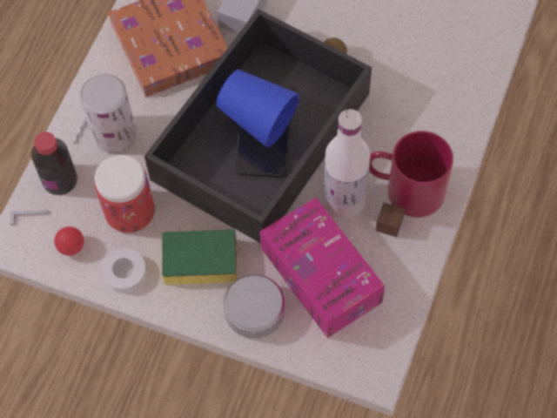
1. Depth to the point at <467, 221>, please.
2.78m
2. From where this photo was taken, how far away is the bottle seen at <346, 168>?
1.61m
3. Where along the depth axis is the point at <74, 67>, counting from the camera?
2.99m
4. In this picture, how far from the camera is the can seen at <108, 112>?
1.69m
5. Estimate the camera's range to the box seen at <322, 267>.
1.64m
